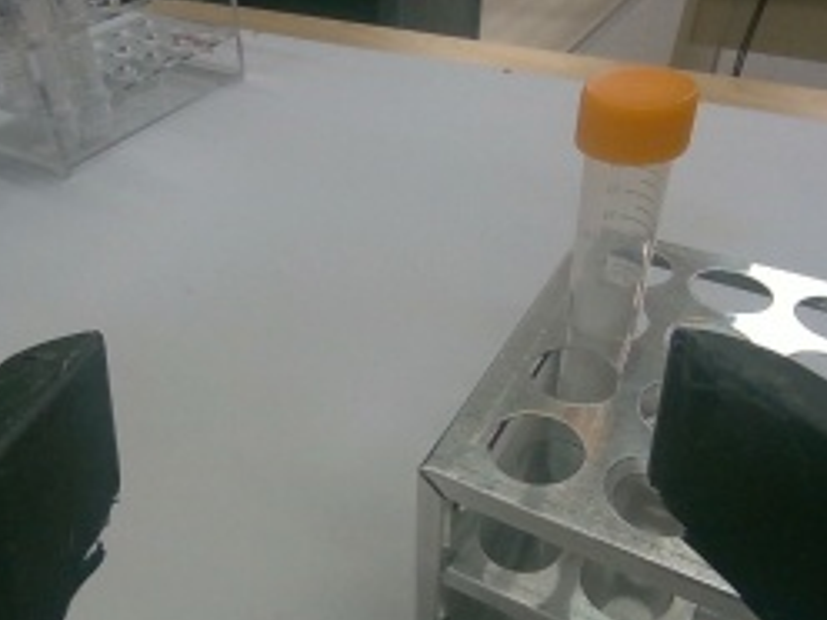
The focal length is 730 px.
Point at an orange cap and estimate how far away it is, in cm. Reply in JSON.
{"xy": [641, 98], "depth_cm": 13.1}
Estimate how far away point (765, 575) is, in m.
0.081
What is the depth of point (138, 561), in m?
0.215
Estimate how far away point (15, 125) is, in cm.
39.4
